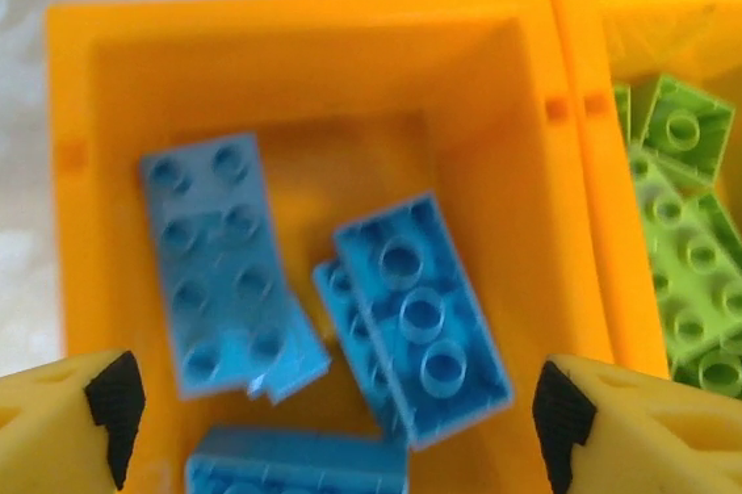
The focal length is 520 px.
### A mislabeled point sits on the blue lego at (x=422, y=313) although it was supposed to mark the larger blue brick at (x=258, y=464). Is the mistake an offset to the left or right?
right

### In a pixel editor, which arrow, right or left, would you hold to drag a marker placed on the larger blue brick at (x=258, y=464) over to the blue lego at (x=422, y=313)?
right

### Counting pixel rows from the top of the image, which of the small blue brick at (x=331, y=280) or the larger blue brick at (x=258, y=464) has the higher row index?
the larger blue brick

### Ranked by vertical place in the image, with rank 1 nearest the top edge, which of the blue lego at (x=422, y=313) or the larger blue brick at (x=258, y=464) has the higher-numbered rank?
the larger blue brick

